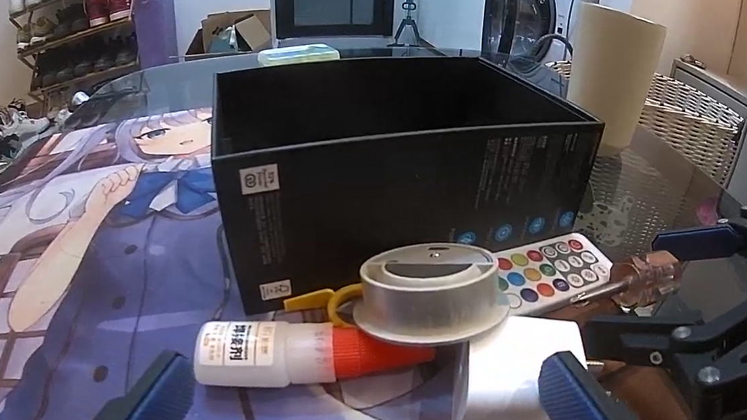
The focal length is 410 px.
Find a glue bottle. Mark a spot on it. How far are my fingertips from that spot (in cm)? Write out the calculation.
Where the fingertips would meet: pixel (366, 341), depth ≈ 13.1 cm
Glue bottle: pixel (234, 352), depth ≈ 13.3 cm
Ahead = object depth − fingertip depth = 13.3 − 13.1 = 0.2 cm
Right of the fingertips ≈ -4.5 cm
Down from the fingertips ≈ 0.6 cm
Distance = √(ahead² + right² + down²) = √(0.2² + (-4.5)² + 0.6²) = 4.5 cm
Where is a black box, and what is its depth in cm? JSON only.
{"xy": [338, 162], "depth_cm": 14.0}
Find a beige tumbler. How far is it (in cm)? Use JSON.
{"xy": [618, 46], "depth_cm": 26.2}
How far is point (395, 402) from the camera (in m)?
0.14
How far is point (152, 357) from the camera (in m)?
0.15
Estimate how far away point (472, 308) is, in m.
0.13
